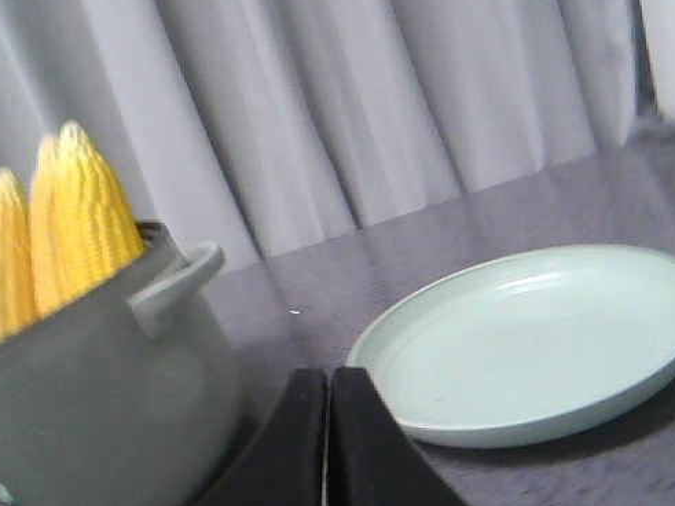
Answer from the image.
**does pixel 645,447 exceed 20 centimetres in distance from the camera
Return a boolean.**
True

**Can you tell how far pixel 206,327 is from the camera (cm)? Leave out the unit.**
40.7

**How far does pixel 527,18 lie from the point of view of this shot (cm)? Leave out the unit.**
71.6

**Tell me the distance between the camera and pixel 135,0. In cm, please. Leave out the unit.**
72.3

**For this image, is pixel 124,292 less than 14 centimetres away from the camera? Return a boolean.**
False

**Depth to pixel 189,371, please. In cm, please. Leave out the unit.**
37.7

**Find the depth of pixel 74,481. In cm, please. Leave out the unit.**
32.3

